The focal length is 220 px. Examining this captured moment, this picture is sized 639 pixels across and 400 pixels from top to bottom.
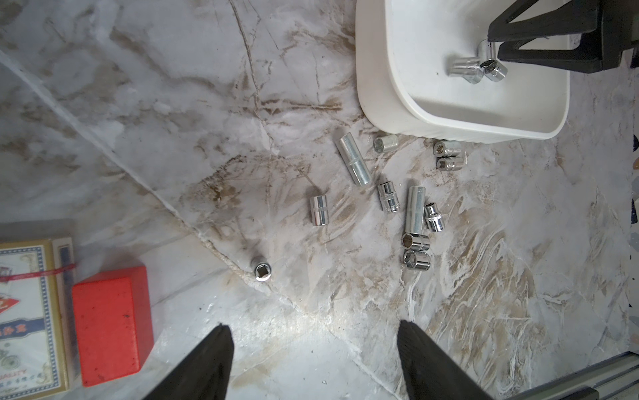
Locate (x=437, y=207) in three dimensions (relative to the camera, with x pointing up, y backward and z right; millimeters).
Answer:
(1, -265, 143)

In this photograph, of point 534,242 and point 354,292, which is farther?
point 534,242

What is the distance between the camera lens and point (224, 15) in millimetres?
182

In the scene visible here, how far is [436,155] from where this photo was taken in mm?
259

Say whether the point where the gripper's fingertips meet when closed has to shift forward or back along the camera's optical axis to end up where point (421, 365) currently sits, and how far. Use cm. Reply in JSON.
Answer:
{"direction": "back", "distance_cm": 2.1}

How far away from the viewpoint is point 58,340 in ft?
0.439

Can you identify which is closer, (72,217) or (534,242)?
(72,217)

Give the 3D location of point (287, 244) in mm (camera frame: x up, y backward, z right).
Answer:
(-30, -201, -26)

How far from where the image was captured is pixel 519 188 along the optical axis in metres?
0.317

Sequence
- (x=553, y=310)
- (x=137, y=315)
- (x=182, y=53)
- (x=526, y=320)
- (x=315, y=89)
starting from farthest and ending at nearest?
(x=553, y=310) → (x=526, y=320) → (x=315, y=89) → (x=182, y=53) → (x=137, y=315)

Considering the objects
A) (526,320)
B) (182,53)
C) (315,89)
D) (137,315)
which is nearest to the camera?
(137,315)

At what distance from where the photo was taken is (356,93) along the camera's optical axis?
0.740ft

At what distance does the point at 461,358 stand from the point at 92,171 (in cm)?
40.8

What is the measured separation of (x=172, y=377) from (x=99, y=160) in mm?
158

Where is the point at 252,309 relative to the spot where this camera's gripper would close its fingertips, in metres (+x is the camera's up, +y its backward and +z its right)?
(-0.030, -0.096, -0.054)

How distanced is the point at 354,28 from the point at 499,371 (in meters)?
0.437

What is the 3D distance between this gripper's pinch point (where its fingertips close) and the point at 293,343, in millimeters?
128

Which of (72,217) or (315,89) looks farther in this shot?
(315,89)

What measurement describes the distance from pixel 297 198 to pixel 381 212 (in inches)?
3.63

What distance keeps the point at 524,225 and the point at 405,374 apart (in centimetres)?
35.6

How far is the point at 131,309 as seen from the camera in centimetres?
13.9

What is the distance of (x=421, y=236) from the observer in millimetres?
239

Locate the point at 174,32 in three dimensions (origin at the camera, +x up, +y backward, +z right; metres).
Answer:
(0.124, -0.170, -0.107)

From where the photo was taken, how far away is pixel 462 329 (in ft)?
0.915

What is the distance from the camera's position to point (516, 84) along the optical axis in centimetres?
27.6

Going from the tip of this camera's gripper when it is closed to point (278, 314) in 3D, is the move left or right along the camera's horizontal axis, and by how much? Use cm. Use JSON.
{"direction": "left", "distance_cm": 3.4}

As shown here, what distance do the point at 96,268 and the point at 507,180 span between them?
1.472 ft
